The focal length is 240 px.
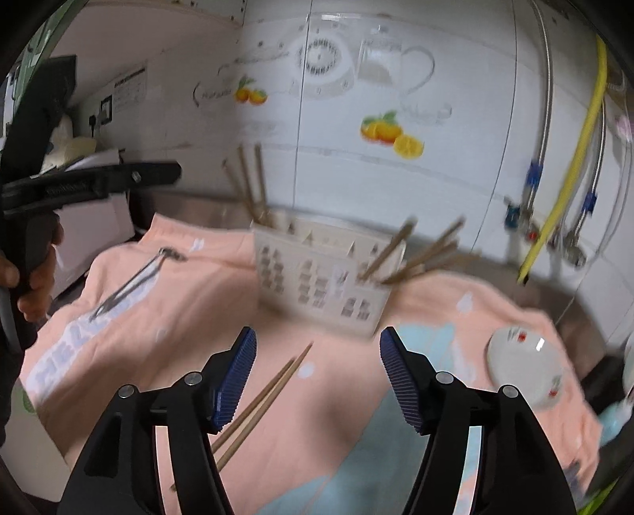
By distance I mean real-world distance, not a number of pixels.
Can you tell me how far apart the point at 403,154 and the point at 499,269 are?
0.850 feet

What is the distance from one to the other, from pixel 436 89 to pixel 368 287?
305mm

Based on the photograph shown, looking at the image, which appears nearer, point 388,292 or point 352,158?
point 388,292

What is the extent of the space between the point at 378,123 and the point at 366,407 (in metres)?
0.391

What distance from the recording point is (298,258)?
297 mm

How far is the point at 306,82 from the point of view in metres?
0.297

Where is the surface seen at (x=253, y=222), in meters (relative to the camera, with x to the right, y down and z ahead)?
(-0.081, -0.060, 0.304)

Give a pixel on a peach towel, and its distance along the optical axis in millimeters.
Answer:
(222,285), 411 millimeters

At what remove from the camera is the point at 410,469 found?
19.0 centimetres

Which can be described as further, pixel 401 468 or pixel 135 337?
pixel 135 337

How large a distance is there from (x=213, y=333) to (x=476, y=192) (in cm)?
45.9

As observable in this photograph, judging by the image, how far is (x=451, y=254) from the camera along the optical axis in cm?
36.8

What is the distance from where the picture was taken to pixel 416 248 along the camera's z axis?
1.237 ft

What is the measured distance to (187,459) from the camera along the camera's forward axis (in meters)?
0.040

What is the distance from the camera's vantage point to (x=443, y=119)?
27.2cm

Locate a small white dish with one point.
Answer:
(522, 364)

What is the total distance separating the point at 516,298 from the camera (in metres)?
0.349

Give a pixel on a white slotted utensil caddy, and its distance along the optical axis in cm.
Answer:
(325, 277), 29.7 cm

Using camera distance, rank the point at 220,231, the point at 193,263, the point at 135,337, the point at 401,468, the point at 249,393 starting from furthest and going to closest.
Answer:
1. the point at 220,231
2. the point at 193,263
3. the point at 135,337
4. the point at 249,393
5. the point at 401,468

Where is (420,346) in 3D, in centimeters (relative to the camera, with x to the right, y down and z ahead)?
(16.2, 12.0, 34.2)
